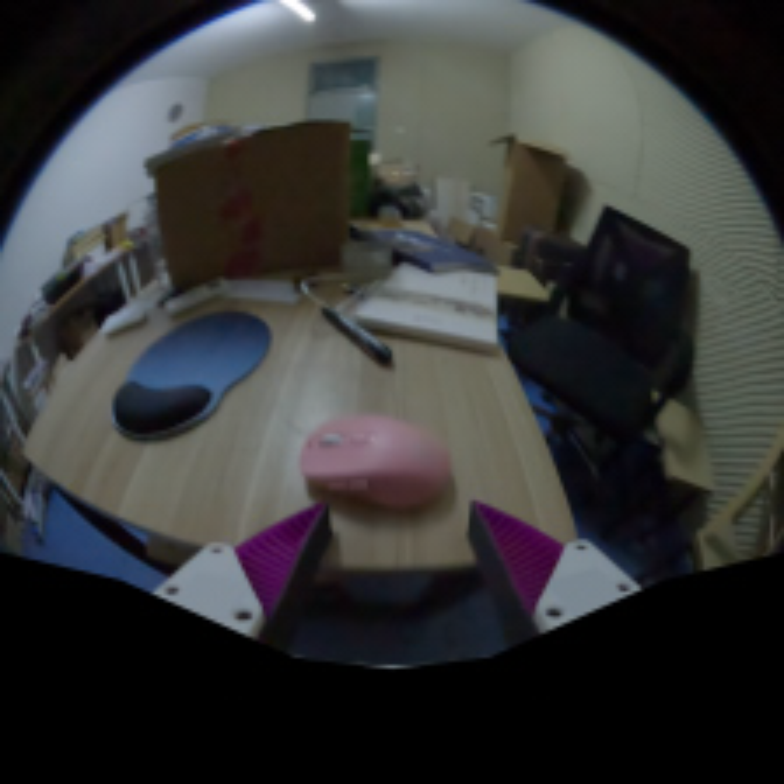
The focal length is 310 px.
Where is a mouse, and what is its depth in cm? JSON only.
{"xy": [386, 460], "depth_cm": 19.4}
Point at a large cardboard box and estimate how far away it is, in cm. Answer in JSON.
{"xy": [533, 176], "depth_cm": 146.0}
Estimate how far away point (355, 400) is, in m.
0.286
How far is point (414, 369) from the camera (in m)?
0.325
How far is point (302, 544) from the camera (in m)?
0.112
